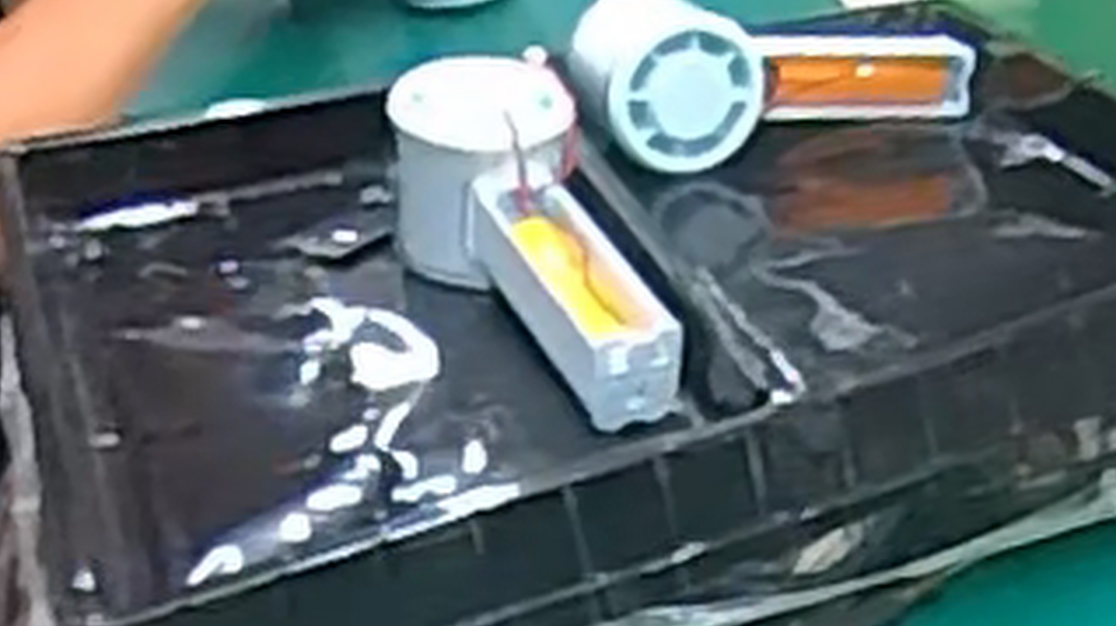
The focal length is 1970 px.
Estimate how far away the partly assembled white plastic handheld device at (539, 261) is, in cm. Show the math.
Edge pixels: (430, 60), (607, 433)
Physical span ≈ 12.8 cm
Span in pixels = √((607 − 430)² + (433 − 60)²) = 413 px
Distance = focal length × physical span ÷ span in pixels = 1970 × 12.8 ÷ 413 = 61.1 cm
